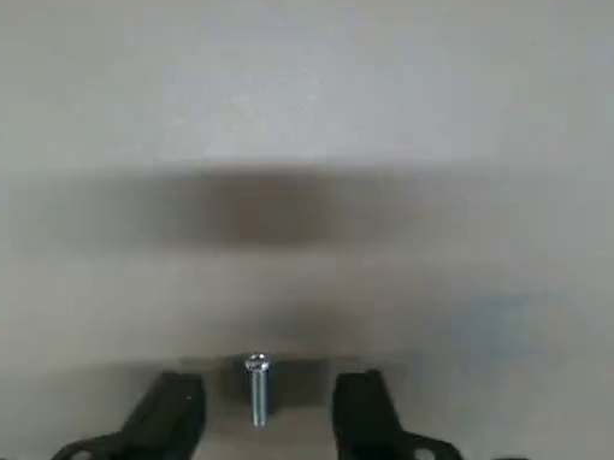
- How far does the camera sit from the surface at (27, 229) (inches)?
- 6.3 inches.
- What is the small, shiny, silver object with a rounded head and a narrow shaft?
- It appears to be a metal screw.
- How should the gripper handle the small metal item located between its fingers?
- Grasp it gently by the shaft.
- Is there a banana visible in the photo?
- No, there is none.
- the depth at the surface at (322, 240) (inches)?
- 6.5 inches.
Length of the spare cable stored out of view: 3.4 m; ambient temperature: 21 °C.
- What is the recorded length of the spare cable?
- The recorded length of the spare cable is 3.4 m.
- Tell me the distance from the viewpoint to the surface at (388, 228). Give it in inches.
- 6.5 inches.
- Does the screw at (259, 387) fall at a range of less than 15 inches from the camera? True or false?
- True.
